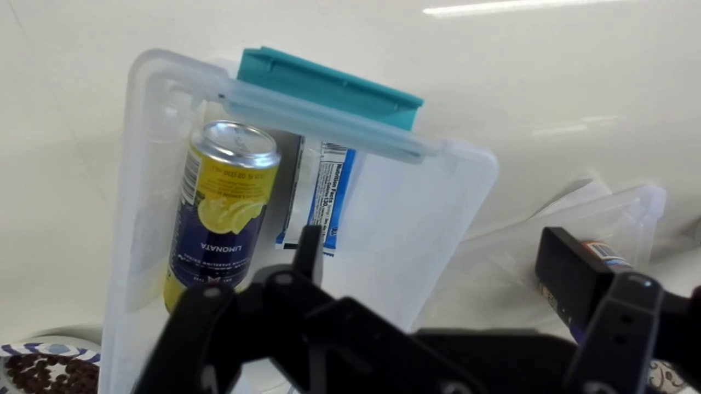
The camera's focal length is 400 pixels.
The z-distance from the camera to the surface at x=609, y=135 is 13.8 in.
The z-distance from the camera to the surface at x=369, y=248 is 14.4 in.
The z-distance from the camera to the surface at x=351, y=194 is 13.2 in.
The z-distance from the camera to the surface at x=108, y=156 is 11.2 in.
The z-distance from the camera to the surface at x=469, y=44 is 11.4 in.
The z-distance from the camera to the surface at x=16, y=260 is 12.3 in.
